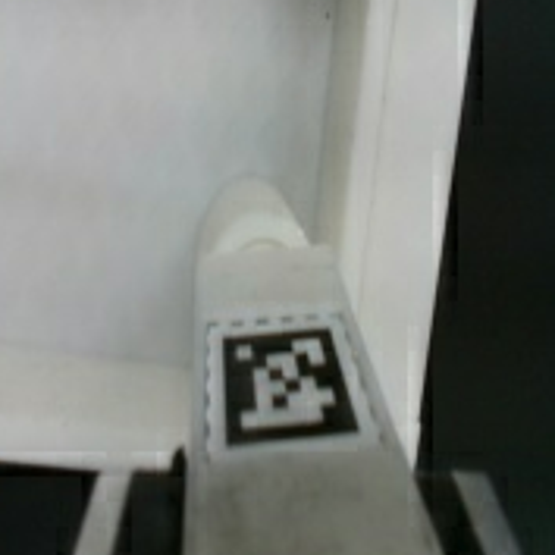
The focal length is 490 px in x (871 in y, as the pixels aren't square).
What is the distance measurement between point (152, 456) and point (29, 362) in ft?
0.133

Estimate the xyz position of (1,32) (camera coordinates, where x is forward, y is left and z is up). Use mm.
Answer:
(127, 72, 36)

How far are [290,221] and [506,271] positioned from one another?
8.3 centimetres

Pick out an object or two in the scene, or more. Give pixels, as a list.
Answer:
- leg (286, 371)

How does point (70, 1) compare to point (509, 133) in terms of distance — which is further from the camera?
point (509, 133)

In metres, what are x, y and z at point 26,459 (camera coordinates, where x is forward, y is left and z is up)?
(0.120, 0.061, -0.025)

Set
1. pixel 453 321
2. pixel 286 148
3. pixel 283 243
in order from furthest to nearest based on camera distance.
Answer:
pixel 453 321, pixel 286 148, pixel 283 243

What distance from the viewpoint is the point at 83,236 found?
139 mm

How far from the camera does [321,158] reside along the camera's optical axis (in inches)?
5.80

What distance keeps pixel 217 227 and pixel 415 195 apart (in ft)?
0.169

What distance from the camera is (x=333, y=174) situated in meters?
0.135

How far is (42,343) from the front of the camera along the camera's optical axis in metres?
0.142

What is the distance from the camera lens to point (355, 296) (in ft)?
0.425

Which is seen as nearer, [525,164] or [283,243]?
[283,243]

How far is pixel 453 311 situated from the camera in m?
0.167

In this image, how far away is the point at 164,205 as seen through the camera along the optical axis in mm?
142

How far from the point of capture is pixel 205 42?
0.137m
